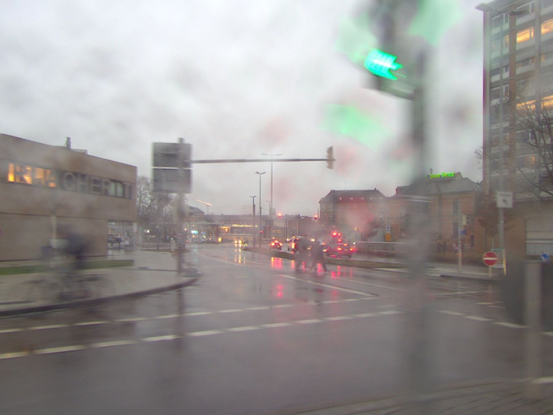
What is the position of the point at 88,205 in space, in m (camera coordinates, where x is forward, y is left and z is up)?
(30.85, 14.38, 0.16)

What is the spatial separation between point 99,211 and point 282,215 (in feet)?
154

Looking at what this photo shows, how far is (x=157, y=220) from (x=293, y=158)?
37515 millimetres

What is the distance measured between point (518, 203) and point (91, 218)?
27.5m

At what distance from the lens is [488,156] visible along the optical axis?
816 inches

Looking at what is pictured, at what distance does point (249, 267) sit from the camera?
249 ft

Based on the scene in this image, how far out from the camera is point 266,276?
75626 millimetres

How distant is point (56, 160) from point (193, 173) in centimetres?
1374

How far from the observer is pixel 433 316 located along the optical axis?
19453 millimetres

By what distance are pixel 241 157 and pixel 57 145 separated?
15.5 meters

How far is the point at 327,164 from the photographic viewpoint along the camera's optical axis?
75.0 feet

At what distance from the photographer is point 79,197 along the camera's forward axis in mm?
30002

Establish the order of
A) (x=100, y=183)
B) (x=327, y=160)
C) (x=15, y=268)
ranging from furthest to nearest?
1. (x=100, y=183)
2. (x=327, y=160)
3. (x=15, y=268)

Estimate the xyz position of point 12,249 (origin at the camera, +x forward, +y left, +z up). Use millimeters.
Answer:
(24593, 16459, -2497)

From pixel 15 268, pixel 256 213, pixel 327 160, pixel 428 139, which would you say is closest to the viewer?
pixel 428 139

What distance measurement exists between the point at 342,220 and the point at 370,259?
5001 centimetres

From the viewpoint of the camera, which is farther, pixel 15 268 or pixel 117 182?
pixel 117 182

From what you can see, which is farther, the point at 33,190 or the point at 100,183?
the point at 100,183

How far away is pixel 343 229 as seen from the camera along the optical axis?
6945 centimetres

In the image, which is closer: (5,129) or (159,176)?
(159,176)

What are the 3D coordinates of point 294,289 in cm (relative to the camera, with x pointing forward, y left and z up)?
(2214, -93, -416)

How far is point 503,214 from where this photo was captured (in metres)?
20.6

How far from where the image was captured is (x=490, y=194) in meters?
20.8
